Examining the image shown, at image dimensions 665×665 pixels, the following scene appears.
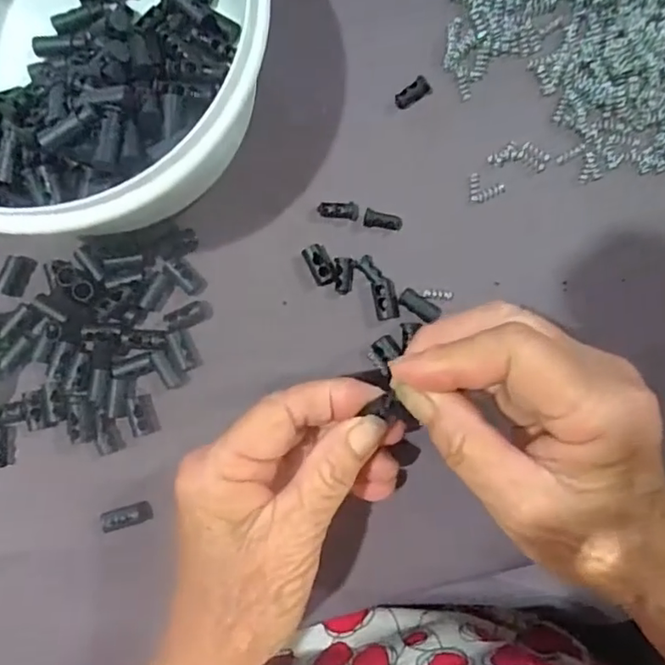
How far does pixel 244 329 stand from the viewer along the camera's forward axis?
27.7cm

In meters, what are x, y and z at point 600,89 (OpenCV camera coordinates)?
(0.126, -0.114, 0.272)

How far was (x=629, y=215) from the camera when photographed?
0.913ft

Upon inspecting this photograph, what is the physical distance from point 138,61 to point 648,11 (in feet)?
0.76

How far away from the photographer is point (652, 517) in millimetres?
188

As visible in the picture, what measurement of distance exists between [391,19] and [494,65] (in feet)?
0.17

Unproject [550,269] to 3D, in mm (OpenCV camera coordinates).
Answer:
(104, -30, 277)

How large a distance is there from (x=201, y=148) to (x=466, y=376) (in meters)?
0.12

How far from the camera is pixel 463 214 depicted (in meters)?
0.28

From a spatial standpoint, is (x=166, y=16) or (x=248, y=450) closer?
(x=248, y=450)

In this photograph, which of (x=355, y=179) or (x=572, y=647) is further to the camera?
(x=572, y=647)

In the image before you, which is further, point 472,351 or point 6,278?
point 6,278

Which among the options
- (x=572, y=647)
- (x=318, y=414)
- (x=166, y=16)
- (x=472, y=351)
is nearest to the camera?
(x=472, y=351)

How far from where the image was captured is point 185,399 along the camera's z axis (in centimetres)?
27.3

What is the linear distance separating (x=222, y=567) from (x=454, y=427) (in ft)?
0.31

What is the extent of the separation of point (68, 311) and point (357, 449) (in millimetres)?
146

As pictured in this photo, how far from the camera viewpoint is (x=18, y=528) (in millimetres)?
270

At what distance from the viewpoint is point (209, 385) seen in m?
0.28

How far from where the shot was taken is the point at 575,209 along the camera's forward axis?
277mm

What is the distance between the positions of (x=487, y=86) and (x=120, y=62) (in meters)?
0.17

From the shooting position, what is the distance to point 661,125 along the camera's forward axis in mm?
274

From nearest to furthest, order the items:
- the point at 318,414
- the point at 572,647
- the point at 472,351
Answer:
the point at 472,351 < the point at 318,414 < the point at 572,647

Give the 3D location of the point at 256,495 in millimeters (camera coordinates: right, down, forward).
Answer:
(-28, 61, 218)
